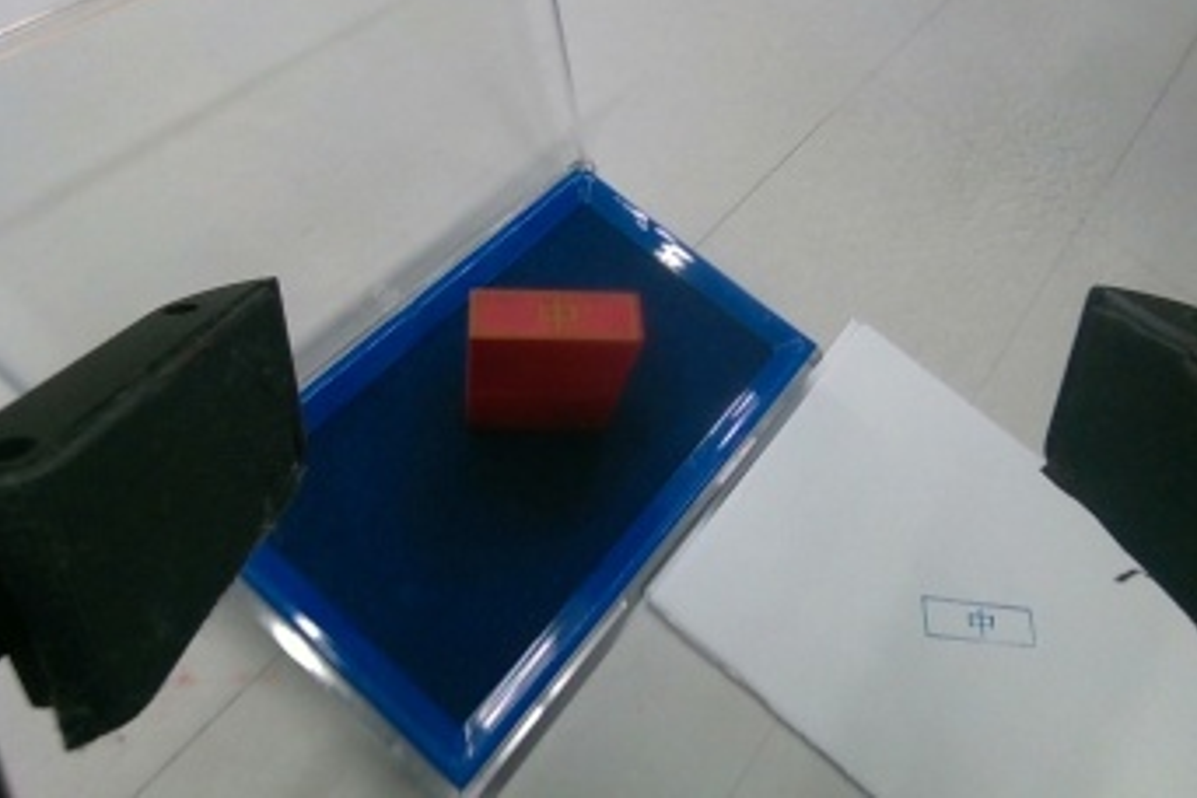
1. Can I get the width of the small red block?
0.033 m.
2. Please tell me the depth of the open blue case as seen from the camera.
0.159 m.
